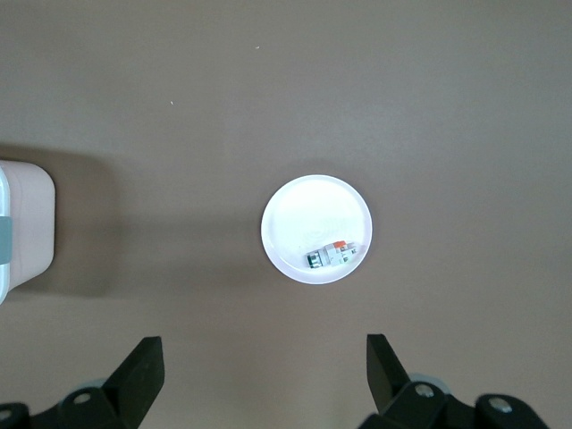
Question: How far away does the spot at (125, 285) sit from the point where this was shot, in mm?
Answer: 614 millimeters

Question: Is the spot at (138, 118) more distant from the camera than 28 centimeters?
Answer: yes

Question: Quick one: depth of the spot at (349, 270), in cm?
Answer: 58.3 centimeters

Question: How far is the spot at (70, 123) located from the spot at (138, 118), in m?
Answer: 0.119 meters

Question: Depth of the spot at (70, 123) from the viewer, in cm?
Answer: 58.0 centimeters

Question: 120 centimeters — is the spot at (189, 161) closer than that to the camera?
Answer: yes

